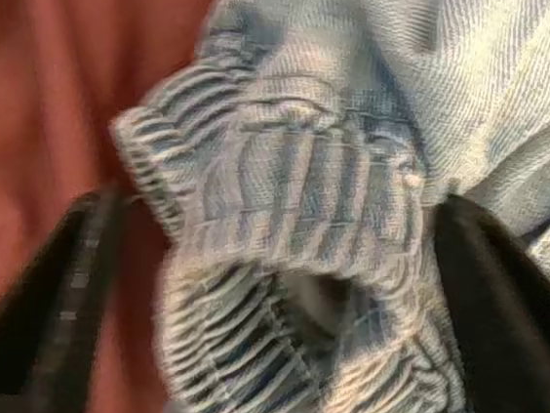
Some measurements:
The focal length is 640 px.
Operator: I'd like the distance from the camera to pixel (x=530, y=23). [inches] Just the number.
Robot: 6.2
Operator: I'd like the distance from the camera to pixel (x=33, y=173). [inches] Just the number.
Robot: 7.8
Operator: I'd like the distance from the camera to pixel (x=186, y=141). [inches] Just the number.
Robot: 6.4
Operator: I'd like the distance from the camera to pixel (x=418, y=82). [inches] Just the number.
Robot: 5.5
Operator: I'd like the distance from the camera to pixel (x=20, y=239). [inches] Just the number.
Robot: 7.8
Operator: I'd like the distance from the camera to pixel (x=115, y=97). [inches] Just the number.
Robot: 8.0
